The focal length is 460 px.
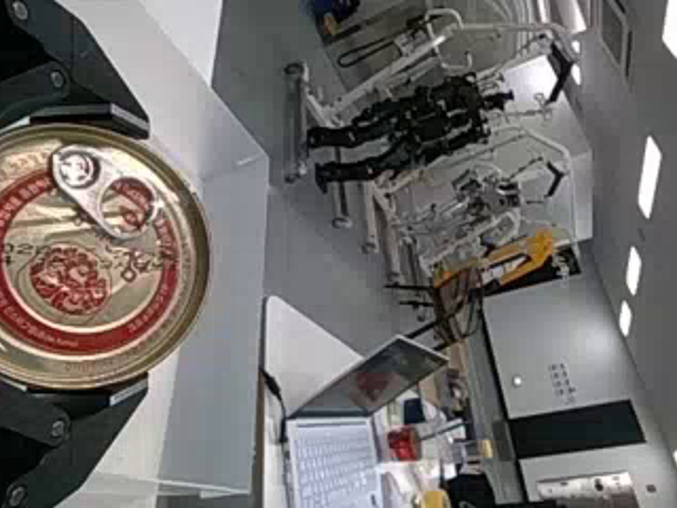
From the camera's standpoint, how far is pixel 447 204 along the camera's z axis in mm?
4318

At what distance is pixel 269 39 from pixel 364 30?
1342 mm

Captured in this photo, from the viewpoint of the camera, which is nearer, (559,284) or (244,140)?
(244,140)

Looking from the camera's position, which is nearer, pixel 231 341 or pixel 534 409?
pixel 231 341

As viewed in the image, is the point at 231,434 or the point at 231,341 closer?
the point at 231,434

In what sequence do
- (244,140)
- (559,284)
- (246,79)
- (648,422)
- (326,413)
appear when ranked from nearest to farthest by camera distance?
(244,140)
(326,413)
(246,79)
(648,422)
(559,284)

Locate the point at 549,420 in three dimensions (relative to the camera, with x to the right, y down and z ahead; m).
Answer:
(2.862, 2.261, 6.171)

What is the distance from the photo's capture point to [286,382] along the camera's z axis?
2.599 ft

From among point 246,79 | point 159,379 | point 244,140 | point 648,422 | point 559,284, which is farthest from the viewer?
point 559,284

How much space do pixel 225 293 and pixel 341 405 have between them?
49.4 centimetres

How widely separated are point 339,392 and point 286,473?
14.9 centimetres

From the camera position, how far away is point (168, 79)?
0.42 meters

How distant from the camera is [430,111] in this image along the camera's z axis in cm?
289.9

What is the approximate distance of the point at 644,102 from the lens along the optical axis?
13.733 feet

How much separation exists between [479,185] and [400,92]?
1117mm

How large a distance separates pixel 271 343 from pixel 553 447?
21.507ft

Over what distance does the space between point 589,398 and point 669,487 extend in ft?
4.12

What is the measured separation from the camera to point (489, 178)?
13.422 ft

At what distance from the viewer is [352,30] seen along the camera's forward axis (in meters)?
4.24

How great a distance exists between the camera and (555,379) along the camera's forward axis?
247.59 inches

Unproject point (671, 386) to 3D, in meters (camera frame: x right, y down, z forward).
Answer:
(3.678, 1.462, 4.965)

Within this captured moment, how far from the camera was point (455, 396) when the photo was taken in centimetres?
453.3

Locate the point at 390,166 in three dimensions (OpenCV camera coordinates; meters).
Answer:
(0.357, -0.607, 3.163)
